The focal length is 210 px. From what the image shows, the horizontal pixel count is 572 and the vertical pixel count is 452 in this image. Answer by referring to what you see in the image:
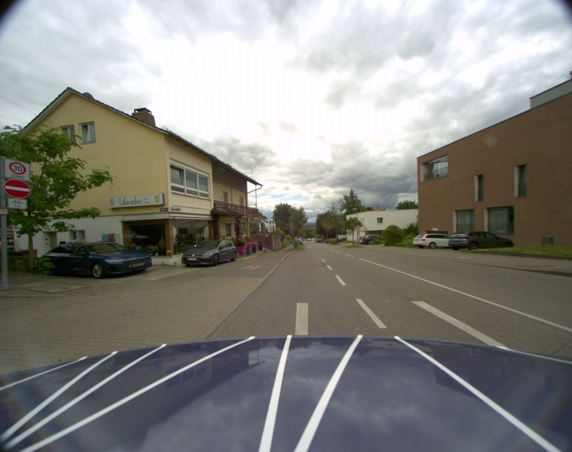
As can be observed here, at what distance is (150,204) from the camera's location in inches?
443

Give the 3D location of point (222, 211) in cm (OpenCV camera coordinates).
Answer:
(-493, -115, 1640)

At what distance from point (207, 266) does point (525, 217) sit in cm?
2382

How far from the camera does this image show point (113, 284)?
788cm

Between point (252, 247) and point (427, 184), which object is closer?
point (252, 247)

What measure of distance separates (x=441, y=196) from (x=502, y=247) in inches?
401

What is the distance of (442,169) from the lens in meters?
23.9

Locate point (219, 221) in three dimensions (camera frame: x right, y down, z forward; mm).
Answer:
(-6080, -375, 19254)

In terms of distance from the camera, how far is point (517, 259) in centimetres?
1092

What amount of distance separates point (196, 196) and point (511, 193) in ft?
81.7

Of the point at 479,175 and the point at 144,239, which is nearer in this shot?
the point at 144,239

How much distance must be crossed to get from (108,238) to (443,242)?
1026 inches

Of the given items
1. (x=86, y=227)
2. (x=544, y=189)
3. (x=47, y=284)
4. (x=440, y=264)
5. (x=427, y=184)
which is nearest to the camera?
(x=47, y=284)

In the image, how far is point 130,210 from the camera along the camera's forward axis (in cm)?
1169

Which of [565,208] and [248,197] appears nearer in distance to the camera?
[565,208]

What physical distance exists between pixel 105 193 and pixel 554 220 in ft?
97.2

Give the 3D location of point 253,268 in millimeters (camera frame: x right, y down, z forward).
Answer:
(-1765, 2317, 11305)

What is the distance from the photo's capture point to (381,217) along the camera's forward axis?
60522 mm

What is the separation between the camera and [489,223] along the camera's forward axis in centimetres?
1921

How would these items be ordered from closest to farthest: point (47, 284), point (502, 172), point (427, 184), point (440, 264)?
1. point (47, 284)
2. point (440, 264)
3. point (502, 172)
4. point (427, 184)

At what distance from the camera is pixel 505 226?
18.1 m

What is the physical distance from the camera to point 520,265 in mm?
9360

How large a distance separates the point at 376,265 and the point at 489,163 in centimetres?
1749
